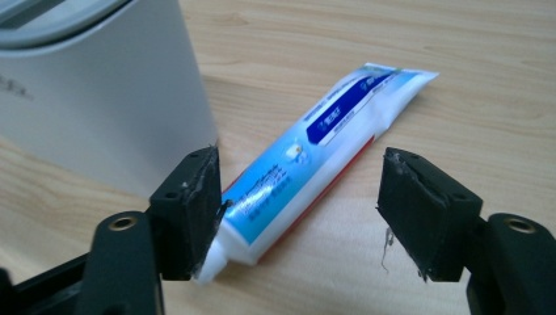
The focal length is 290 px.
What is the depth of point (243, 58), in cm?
26.1
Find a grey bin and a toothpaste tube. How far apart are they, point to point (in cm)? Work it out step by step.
Grey bin: at (99, 92), depth ≈ 10.5 cm
Toothpaste tube: at (315, 147), depth ≈ 15.8 cm
Difference in the image plane ≈ 8.9 cm
Depth difference = 15.8 - 10.5 = 5.3 cm
Straight-line distance = √(difference in the image plane² + depth difference²) = √(8.9² + 5.3²) = 10.4 cm
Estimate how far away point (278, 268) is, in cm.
15.3
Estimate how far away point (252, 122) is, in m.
0.214
